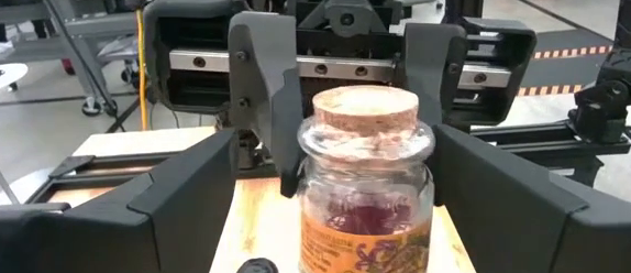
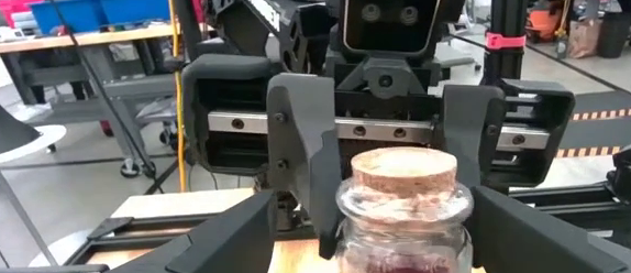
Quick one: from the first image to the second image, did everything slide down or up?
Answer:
Down
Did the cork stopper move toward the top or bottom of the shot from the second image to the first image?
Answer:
Top
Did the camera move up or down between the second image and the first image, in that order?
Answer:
Down
